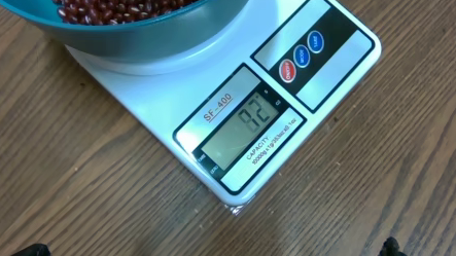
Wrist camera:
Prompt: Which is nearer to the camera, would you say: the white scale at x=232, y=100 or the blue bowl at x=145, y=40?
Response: the blue bowl

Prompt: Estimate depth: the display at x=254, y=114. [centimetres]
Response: approx. 21.2 centimetres

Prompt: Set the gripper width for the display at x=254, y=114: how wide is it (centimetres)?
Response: approx. 2.0 centimetres

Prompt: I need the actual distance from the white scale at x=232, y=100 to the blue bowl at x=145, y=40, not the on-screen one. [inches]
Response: approx. 2.9 inches

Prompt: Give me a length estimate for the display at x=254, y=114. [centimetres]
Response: approx. 5.0 centimetres

